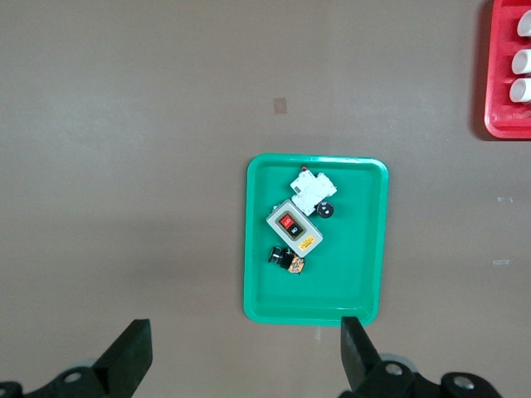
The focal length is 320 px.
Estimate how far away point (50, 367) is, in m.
0.68
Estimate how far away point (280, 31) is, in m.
0.59
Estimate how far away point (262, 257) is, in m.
0.64
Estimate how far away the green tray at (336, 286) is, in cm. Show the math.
Physical span ≈ 32.7 cm
Opposite edges: (311, 324), (318, 156)
Span in the image = √((318 - 311)² + (324 - 156)²) = 168 px
Depth = focal length · physical span / span in the image = 320 · 32.7 / 168 = 62.3 cm
